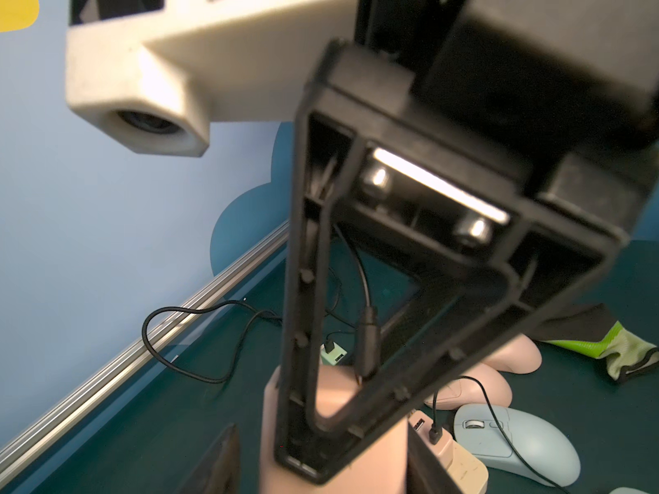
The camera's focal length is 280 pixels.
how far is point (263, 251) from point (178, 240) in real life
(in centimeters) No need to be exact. Best guess: 17 cm.
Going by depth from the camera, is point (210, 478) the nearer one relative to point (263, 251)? yes
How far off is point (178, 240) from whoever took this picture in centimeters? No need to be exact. Close to 50 cm.
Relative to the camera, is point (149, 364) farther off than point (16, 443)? yes
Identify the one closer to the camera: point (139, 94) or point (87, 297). Point (139, 94) is the nearer one.
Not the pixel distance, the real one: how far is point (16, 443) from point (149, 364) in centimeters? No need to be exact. 17 cm
